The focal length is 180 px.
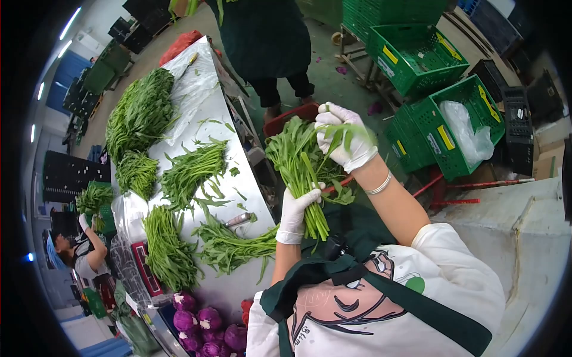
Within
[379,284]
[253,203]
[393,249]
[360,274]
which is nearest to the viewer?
[379,284]

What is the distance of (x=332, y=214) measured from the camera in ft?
1.89

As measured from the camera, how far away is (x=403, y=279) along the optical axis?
191mm

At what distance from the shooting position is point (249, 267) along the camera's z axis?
578mm

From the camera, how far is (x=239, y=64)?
0.70 meters

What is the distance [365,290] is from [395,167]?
4.101ft

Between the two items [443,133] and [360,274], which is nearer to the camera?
[360,274]

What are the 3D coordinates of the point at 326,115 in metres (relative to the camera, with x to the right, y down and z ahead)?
(0.043, -0.105, 0.278)

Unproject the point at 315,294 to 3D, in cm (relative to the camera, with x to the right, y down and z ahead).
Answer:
(2.4, 17.3, 24.2)

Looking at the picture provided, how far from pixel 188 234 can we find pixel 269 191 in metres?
0.40

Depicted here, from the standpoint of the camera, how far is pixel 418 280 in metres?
0.17

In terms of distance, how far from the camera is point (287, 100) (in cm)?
148.3

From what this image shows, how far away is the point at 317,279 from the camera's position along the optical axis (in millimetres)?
311

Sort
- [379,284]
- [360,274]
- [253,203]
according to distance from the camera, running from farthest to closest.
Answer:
1. [253,203]
2. [360,274]
3. [379,284]

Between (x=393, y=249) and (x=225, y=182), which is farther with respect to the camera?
(x=225, y=182)

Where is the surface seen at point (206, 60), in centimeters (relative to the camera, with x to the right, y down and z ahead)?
(-49.1, -64.5, 72.2)

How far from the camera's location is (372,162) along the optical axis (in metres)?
0.26

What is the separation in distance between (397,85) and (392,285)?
3.244 ft

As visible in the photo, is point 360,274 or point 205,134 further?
point 205,134

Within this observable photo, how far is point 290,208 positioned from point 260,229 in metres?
0.30

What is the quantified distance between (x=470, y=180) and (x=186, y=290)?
6.510ft

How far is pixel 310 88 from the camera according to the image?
125.7cm

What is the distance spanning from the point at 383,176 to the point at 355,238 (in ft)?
0.50
